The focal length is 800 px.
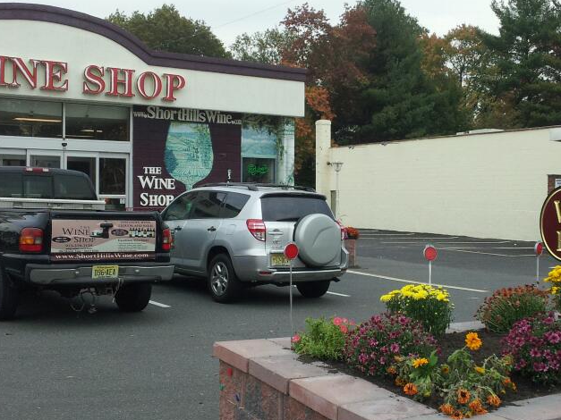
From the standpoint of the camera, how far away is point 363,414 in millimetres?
3525

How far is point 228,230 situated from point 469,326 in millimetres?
6224

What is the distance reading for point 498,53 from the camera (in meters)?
47.0

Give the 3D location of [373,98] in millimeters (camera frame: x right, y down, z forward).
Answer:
(5810, -6952, 49731)

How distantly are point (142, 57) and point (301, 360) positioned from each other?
748 inches

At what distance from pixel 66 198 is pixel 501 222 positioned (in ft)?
66.3

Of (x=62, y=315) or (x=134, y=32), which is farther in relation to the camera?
(x=134, y=32)

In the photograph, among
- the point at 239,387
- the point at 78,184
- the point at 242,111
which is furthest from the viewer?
the point at 242,111

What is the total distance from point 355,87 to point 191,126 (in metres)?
27.4

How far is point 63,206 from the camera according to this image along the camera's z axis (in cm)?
1143

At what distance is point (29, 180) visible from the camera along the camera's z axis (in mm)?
11966

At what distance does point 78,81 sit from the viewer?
21.5 meters

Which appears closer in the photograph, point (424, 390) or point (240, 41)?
point (424, 390)

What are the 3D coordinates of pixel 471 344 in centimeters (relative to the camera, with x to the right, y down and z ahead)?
(116, 82, 480)

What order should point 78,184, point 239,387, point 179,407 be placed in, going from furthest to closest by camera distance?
point 78,184 > point 179,407 > point 239,387

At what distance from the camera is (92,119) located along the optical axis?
73.4 ft

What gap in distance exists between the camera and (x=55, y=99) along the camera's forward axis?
70.7ft

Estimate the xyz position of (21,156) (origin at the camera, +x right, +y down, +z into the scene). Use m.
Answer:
(-6.73, -1.39, 21.44)

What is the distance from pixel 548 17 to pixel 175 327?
40988mm

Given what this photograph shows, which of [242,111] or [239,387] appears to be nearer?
[239,387]

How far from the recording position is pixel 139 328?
979cm

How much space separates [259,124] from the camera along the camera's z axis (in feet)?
81.8

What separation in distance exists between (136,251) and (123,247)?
18 centimetres
